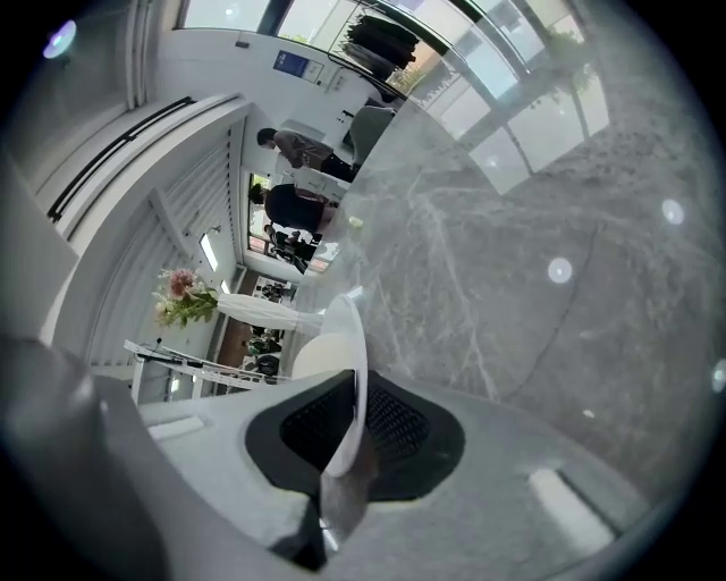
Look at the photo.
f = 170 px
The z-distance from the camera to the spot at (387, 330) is 12 cm.
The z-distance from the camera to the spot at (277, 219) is 189 cm.
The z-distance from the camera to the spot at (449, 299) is 8 cm.
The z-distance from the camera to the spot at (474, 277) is 7 cm.
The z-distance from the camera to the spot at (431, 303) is 9 cm.
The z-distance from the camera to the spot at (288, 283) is 569 cm.
